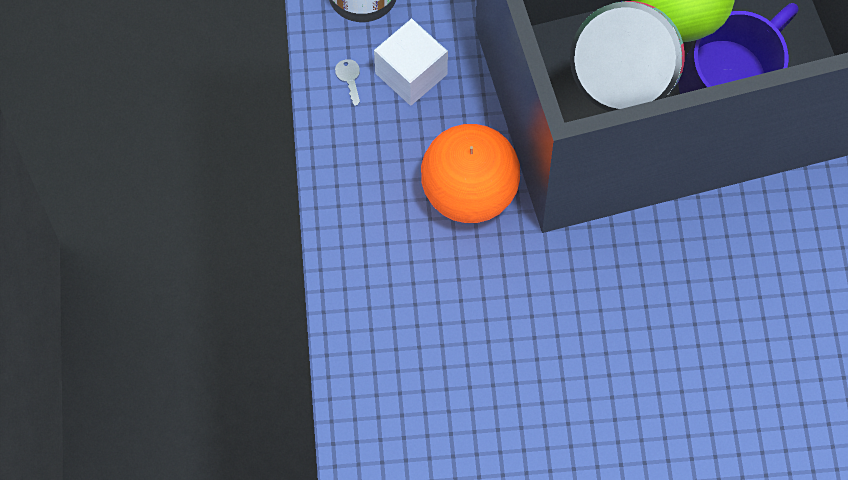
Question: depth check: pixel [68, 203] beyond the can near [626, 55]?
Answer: yes

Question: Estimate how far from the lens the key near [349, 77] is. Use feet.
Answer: 5.4 feet

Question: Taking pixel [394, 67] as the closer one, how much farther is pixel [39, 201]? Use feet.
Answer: 2.1 feet

